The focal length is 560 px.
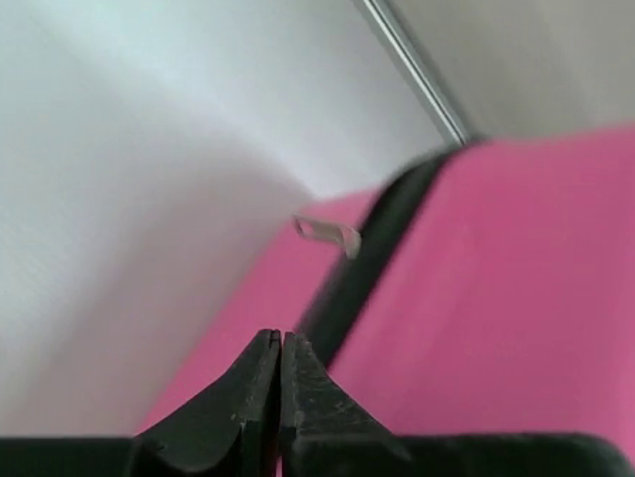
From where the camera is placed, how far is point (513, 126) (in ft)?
1.56

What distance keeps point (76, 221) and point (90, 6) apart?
0.347 ft

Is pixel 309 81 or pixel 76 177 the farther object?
pixel 309 81

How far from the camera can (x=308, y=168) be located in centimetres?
35.7

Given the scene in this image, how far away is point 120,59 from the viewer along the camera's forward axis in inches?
11.13

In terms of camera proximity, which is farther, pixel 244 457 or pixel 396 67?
pixel 396 67

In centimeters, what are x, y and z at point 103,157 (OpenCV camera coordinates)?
(-10.4, -3.9, 27.2)

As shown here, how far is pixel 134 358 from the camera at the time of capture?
0.27 m

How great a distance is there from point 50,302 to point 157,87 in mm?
123

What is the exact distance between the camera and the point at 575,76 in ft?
1.35

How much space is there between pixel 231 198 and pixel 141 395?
11.7 centimetres

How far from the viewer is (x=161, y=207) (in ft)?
0.95

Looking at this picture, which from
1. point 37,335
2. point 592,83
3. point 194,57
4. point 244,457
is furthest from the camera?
point 592,83

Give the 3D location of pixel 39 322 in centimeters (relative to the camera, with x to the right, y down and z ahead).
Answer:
(-12.5, 3.8, 24.3)

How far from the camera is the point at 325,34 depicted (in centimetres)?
37.9

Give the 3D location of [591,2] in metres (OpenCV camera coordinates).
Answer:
(0.173, -0.149, 0.366)

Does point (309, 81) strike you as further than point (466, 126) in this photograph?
No

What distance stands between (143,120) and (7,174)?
0.07 metres

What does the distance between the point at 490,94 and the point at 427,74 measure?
0.177ft

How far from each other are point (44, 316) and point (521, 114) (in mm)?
384

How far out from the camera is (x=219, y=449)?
0.232ft

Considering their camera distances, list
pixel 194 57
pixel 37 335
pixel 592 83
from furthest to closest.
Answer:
pixel 592 83, pixel 194 57, pixel 37 335

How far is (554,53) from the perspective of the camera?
405 mm
